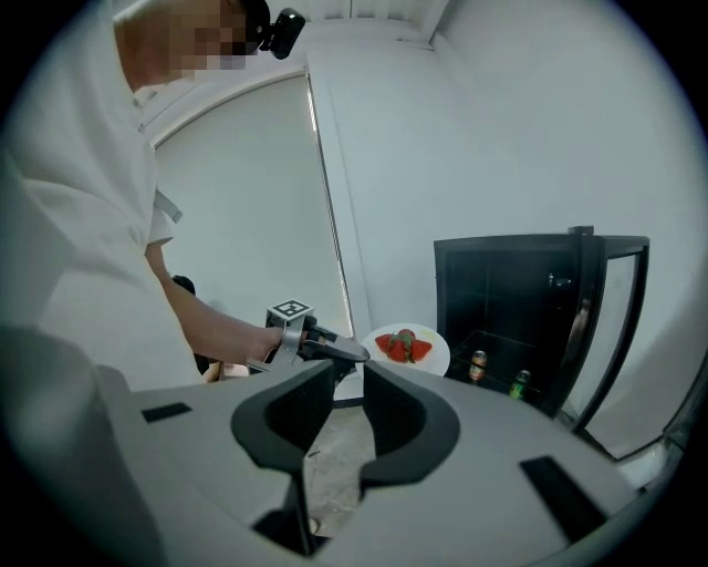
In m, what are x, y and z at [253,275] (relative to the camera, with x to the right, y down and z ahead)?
(-0.727, -0.045, 1.110)

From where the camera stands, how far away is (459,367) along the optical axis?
0.597 m

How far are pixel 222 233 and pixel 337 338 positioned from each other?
4.340ft

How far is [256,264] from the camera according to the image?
3.594ft

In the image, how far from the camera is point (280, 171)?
98.2cm

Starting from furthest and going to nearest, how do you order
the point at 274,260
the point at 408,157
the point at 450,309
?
the point at 274,260, the point at 408,157, the point at 450,309

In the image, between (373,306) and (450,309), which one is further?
(373,306)

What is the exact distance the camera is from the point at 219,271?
43.20 inches

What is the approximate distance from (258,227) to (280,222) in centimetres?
17.2

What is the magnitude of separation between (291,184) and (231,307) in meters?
1.035

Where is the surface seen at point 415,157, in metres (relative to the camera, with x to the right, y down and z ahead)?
(0.358, -0.721, 0.812)

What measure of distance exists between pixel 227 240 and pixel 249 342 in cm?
122.1

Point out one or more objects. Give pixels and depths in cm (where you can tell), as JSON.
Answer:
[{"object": "plate", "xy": [412, 350], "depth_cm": 22.1}, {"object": "fridge", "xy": [520, 322]}]

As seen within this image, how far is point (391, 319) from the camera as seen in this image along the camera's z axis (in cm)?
96.3

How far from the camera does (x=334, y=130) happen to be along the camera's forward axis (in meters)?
0.767

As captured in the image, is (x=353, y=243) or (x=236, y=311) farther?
(x=236, y=311)

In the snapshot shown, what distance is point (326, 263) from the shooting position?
1.105 meters

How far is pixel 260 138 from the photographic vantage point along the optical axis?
92.0 cm
